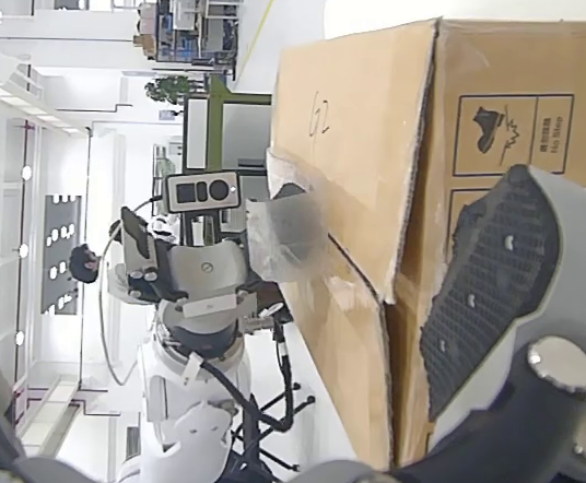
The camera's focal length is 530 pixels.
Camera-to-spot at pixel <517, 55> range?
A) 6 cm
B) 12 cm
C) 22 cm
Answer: C) 22 cm
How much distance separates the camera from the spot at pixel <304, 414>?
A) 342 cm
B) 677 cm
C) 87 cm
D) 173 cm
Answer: A) 342 cm
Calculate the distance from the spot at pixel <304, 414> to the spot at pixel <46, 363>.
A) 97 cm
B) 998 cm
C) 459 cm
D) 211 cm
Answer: C) 459 cm
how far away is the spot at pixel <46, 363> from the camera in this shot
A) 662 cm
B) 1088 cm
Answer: A) 662 cm
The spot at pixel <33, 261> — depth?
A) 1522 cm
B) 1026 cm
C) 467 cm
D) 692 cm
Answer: D) 692 cm
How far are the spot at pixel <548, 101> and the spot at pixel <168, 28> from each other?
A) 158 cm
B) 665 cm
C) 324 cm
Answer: B) 665 cm
